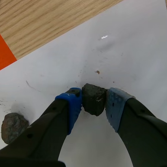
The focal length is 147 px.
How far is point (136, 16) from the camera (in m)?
0.10
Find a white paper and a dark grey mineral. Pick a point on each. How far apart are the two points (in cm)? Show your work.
White paper: pixel (136, 56), depth ~ 11.4 cm
Dark grey mineral: pixel (94, 98), depth ~ 12.5 cm
Gap in the image plane ~ 4.6 cm
Depth gap = 12.5 - 11.4 = 1.1 cm
Straight-line distance = sqrt(gap in the image plane**2 + depth gap**2) = sqrt(4.6**2 + 1.1**2) = 4.7 cm
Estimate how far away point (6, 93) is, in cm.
13.0
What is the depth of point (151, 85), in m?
0.12
